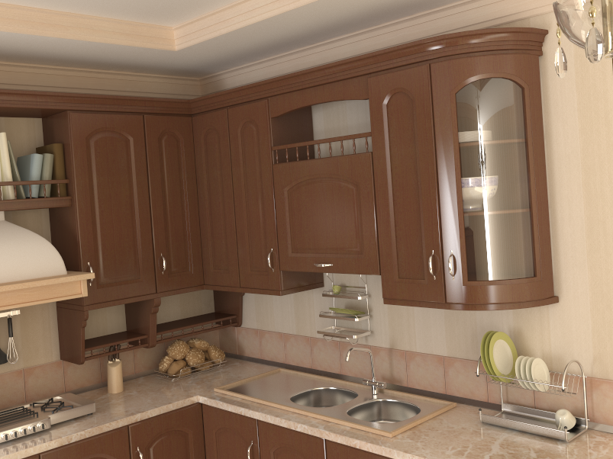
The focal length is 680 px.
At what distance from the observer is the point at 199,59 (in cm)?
344

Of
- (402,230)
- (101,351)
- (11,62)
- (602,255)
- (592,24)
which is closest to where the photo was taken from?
(592,24)

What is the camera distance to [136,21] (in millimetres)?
3007

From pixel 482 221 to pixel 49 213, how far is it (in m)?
2.10

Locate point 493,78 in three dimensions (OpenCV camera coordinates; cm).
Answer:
(68, -55, 248)

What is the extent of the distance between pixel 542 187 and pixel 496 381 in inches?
32.5

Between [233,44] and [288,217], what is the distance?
86 centimetres

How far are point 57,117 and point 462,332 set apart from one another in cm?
212

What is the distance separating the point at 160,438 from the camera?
3.11 meters

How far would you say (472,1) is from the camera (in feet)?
8.87

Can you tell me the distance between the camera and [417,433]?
8.53ft

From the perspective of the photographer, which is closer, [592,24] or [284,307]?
[592,24]

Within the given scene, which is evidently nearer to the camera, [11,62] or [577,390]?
[577,390]

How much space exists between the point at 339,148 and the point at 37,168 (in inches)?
56.2

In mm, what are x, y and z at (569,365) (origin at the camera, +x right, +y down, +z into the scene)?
(987, 510, 2603)

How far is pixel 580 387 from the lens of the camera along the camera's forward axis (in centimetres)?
257

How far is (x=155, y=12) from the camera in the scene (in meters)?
2.89

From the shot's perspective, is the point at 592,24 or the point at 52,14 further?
the point at 52,14

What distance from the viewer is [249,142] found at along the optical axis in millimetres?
3312

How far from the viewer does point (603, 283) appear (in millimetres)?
2488

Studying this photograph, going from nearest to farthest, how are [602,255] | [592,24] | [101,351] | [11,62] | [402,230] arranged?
[592,24] < [602,255] < [402,230] < [11,62] < [101,351]

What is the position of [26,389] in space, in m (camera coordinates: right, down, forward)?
(-1.36, 0.77, 3.25)

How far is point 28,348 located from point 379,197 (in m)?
1.86
